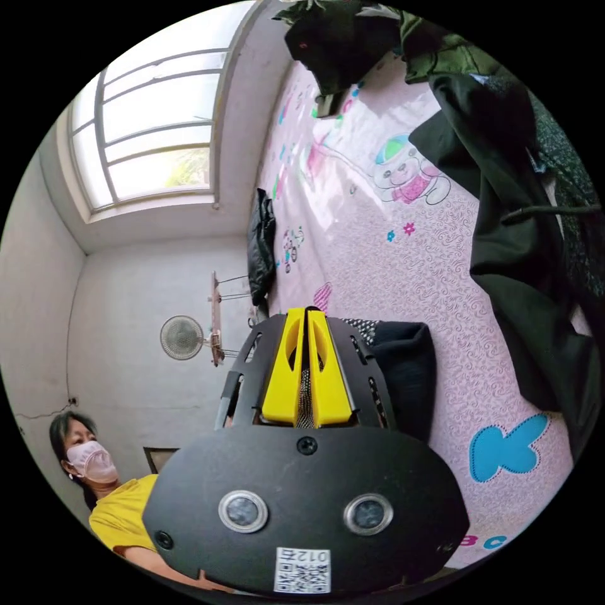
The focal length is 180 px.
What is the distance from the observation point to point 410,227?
0.19 meters

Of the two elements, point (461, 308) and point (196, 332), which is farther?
point (196, 332)

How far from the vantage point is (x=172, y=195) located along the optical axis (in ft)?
5.04

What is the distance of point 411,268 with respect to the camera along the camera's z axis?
19.2 centimetres

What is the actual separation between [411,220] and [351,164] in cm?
20.2

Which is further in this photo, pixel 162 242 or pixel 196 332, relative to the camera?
pixel 162 242

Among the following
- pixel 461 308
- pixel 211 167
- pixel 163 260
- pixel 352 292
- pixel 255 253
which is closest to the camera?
pixel 461 308

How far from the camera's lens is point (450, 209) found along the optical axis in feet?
0.44

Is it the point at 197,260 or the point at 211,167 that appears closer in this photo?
the point at 211,167

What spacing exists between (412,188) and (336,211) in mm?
192

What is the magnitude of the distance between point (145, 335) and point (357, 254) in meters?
2.26

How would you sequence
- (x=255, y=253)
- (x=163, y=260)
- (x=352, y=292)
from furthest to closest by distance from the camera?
(x=163, y=260) > (x=255, y=253) > (x=352, y=292)

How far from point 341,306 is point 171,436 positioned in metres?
2.12

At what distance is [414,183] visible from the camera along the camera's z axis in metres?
0.17

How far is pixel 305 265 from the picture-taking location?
1.711ft

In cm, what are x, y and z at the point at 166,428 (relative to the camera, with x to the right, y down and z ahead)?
(-142.4, 121.5, 123.9)

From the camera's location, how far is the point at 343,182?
1.010ft

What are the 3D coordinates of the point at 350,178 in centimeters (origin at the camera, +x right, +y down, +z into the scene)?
(8.7, -25.4, 28.6)

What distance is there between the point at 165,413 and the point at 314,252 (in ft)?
6.80

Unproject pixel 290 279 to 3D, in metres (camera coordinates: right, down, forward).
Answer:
(-0.058, -0.113, 0.664)

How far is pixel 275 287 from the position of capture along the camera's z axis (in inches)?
35.41

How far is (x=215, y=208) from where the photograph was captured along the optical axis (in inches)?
70.11

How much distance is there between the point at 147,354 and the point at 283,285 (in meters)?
1.85
